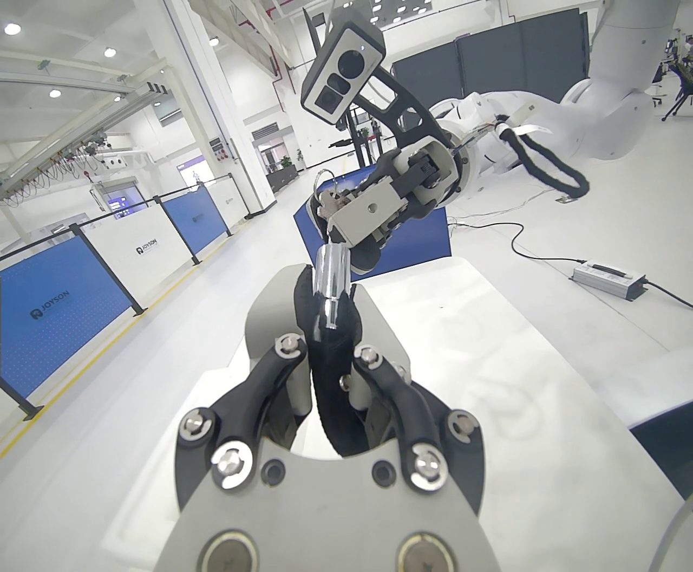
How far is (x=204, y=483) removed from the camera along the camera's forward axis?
5.5 centimetres

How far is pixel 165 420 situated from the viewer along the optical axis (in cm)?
140.6

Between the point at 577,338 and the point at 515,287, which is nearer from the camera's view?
the point at 577,338

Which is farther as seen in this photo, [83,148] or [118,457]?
[83,148]

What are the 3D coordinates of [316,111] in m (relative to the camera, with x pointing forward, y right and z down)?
(0.200, -0.011, -0.141)

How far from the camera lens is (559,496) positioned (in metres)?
0.222

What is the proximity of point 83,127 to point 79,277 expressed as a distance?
4.223 m

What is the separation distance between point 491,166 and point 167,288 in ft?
14.476

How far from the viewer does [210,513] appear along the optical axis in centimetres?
5.0

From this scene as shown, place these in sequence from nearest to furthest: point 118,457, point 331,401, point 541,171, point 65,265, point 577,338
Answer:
1. point 331,401
2. point 541,171
3. point 577,338
4. point 118,457
5. point 65,265

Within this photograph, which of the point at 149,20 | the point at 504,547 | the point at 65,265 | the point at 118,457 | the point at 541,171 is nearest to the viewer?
the point at 541,171

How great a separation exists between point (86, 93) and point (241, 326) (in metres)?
5.962

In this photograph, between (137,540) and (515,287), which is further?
(515,287)

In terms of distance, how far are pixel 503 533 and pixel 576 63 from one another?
4848 millimetres

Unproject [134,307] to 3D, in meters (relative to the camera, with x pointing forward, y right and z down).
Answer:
(3.207, -2.505, 0.209)

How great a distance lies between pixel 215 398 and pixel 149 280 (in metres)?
3.905

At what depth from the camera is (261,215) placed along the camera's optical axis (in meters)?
6.440

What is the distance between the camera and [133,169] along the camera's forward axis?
19.290ft

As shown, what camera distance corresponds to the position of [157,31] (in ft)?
13.041

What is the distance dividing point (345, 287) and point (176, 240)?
4776 mm

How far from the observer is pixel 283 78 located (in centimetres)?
671.3

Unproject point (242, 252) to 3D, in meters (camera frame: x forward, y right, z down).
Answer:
(4.046, -1.388, -0.597)

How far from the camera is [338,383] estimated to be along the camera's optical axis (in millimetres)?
115
